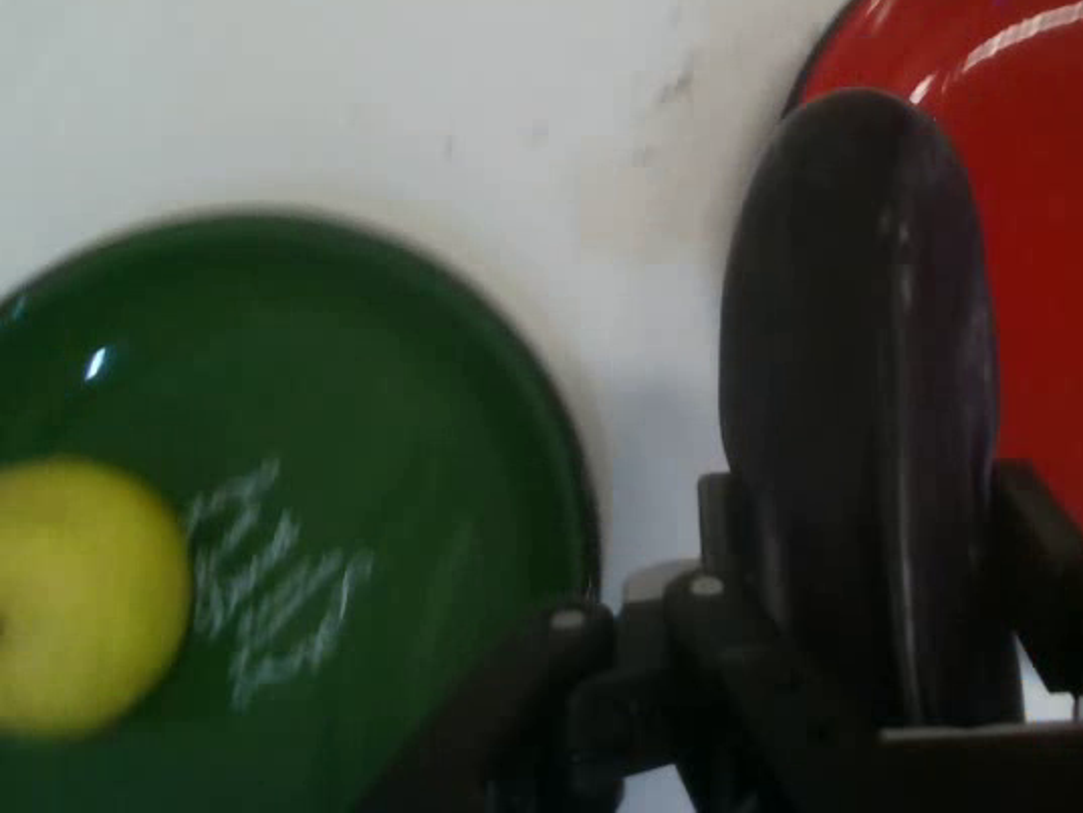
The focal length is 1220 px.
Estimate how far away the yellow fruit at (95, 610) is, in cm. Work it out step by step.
Real size ≈ 7.0 cm
Edges: (95, 465), (95, 731)
Apparent size = 731 − 465 = 266 px
Distance = focal length × real size / apparent size = 1220 × 7.0 / 266 = 32.1 cm
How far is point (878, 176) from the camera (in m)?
0.184
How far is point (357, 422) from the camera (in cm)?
36.8
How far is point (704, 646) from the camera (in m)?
0.122
